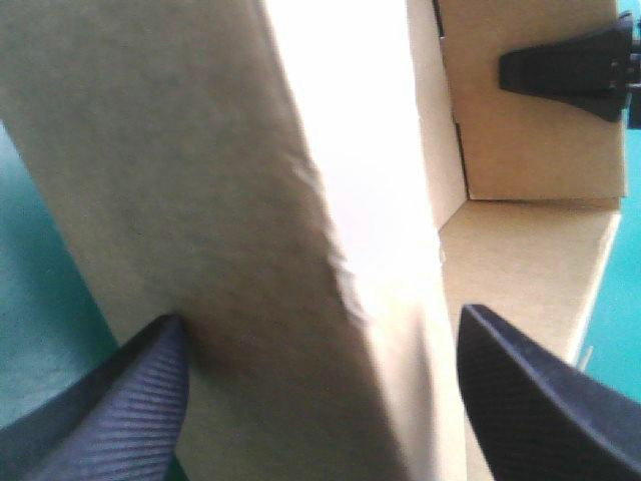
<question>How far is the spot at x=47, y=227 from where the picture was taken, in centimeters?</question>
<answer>About 25.0 cm</answer>
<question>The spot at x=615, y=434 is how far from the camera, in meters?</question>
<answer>About 0.067 m</answer>
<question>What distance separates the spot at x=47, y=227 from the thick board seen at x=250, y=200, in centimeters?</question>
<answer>About 20.3 cm</answer>
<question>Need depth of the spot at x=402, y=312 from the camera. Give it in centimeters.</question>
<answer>About 10.8 cm</answer>
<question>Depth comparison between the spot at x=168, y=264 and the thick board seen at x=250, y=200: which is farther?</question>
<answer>The spot at x=168, y=264</answer>
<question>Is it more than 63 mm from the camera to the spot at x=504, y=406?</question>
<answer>Yep</answer>
